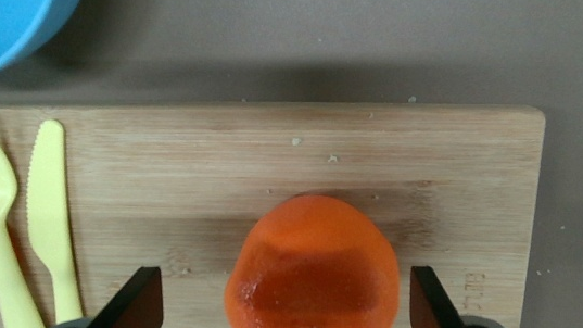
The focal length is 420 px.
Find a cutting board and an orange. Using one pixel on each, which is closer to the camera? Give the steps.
Cutting board: at (172, 183), depth: about 20.7 cm
Orange: at (312, 295), depth: about 15.7 cm
Compare the depths: 15.7 < 20.7
Closer to the camera: orange
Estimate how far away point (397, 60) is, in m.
0.203
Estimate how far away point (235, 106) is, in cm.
20.1
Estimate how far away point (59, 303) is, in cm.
22.1
